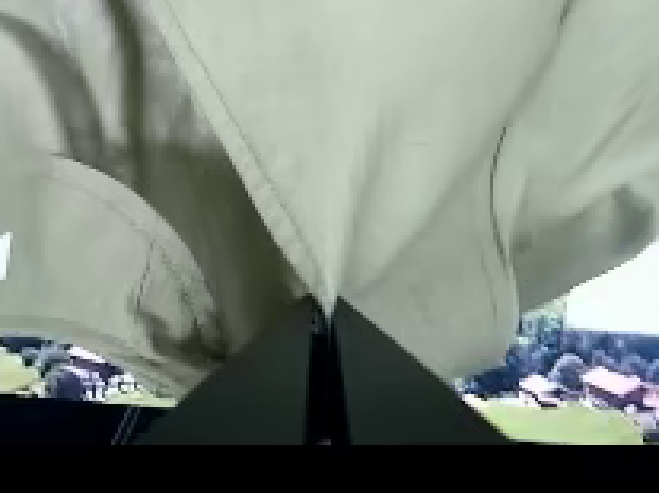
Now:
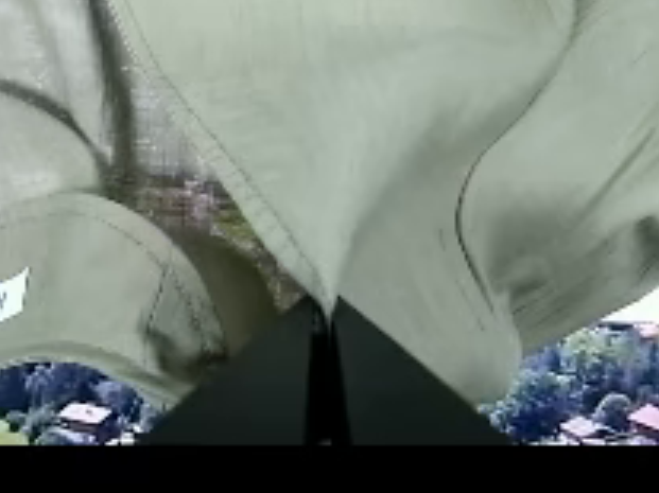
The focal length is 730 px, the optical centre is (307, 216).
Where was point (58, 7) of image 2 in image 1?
out of view
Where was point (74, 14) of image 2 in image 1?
out of view
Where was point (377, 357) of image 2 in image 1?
on the gripper
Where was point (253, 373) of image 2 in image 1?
on the gripper
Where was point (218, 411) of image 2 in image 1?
on the gripper
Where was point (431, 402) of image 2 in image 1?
on the gripper
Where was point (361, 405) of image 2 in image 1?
on the gripper
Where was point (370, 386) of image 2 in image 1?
on the gripper
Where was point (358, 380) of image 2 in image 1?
on the gripper
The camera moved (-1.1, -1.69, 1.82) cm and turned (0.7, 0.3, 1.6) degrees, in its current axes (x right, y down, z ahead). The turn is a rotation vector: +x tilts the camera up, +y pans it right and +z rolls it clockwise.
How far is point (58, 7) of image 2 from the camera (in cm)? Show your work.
In image 1: out of view, so can't triangulate
Estimated depth ≈ 28.9 cm
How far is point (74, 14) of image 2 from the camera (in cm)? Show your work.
In image 1: out of view, so can't triangulate
Estimated depth ≈ 28.8 cm
